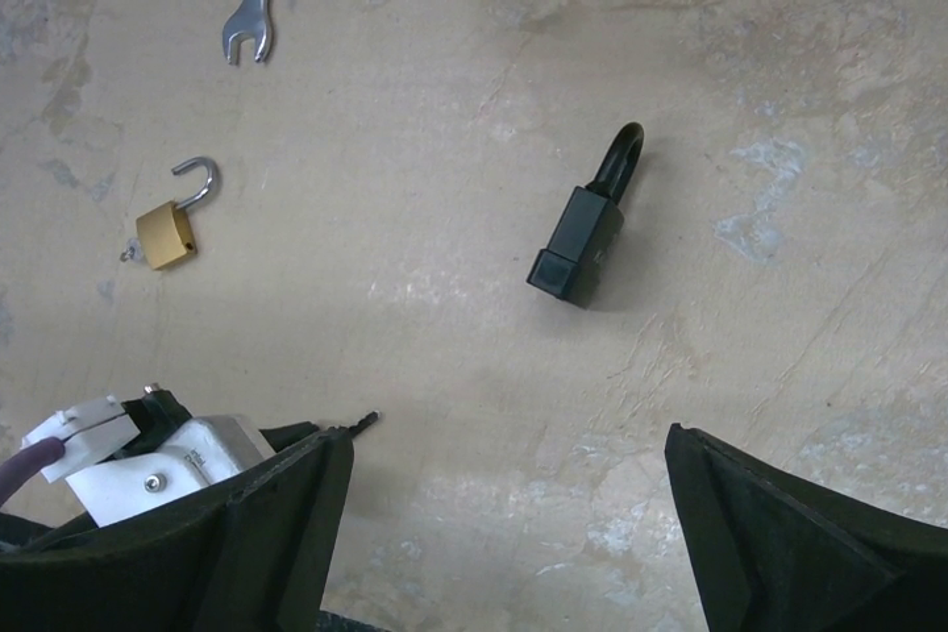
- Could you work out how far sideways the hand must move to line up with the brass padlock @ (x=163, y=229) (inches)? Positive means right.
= -9
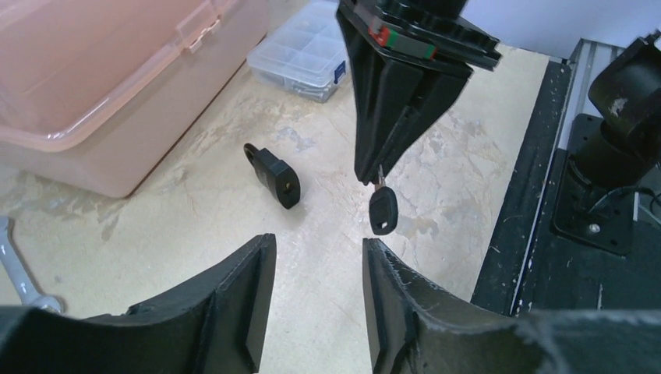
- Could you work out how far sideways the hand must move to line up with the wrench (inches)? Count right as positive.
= -11
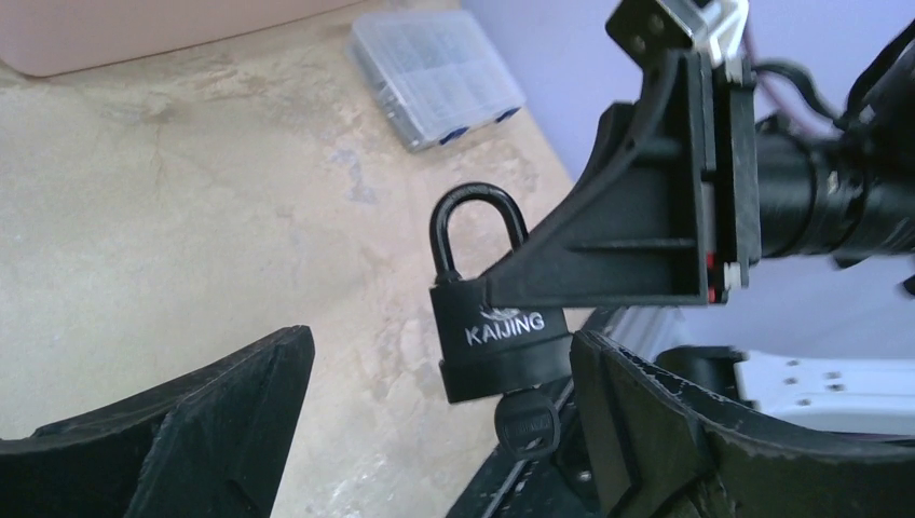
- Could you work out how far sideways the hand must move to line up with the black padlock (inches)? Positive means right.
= 1
